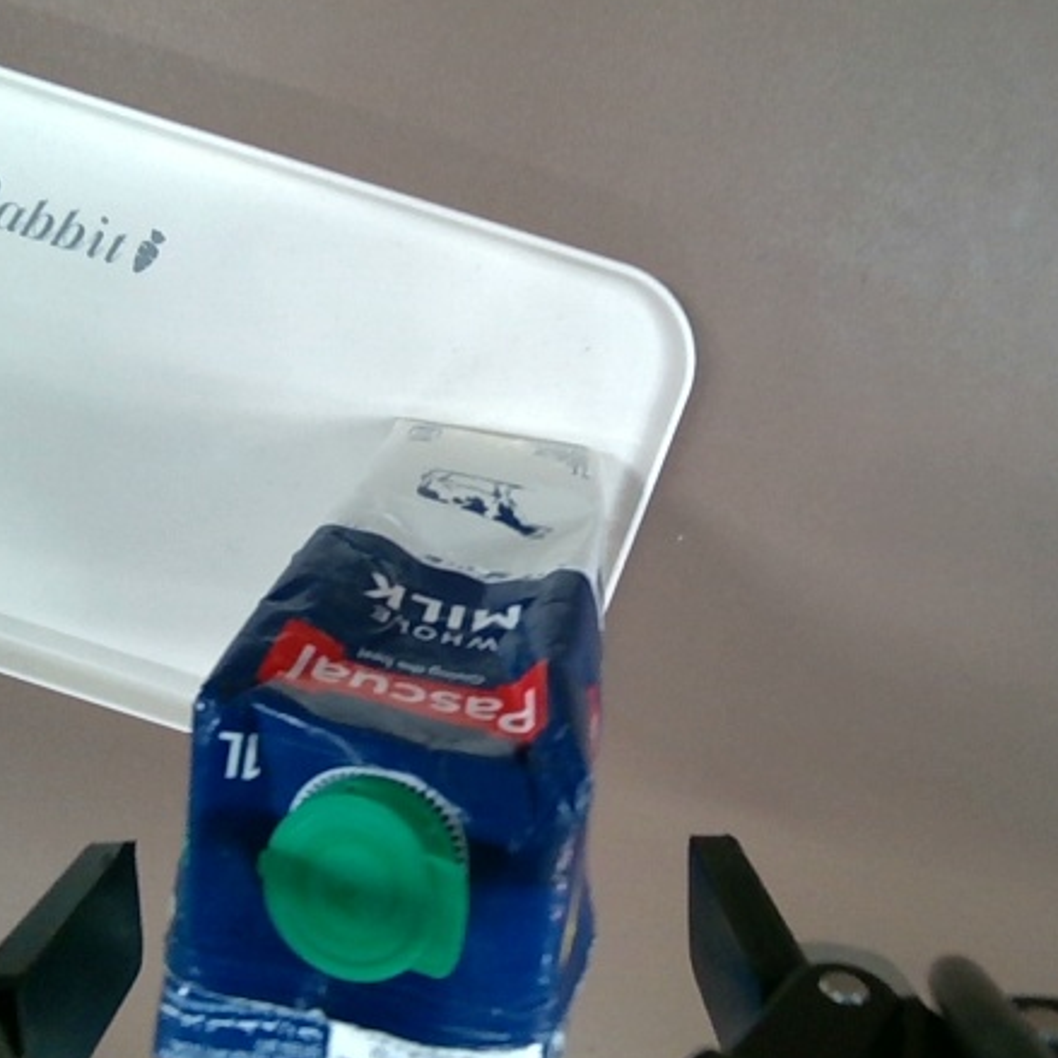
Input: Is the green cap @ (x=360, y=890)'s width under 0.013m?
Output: no
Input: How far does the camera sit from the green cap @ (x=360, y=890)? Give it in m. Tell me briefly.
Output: About 0.138m.
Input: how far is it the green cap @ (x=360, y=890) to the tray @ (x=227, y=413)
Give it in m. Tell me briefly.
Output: Looks like 0.232m.
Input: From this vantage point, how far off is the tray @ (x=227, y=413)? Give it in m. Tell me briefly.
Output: Roughly 0.338m from the viewpoint.
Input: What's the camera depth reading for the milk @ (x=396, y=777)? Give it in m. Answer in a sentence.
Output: I'd say 0.141m.
